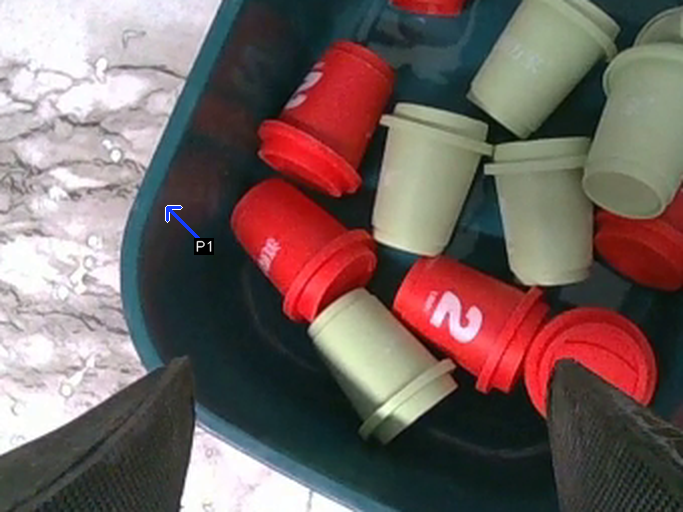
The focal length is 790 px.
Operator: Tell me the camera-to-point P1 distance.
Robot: The camera sees point P1 at a depth of 223 mm.
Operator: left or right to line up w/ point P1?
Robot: The side of the gripper that point P1 is on is the left.
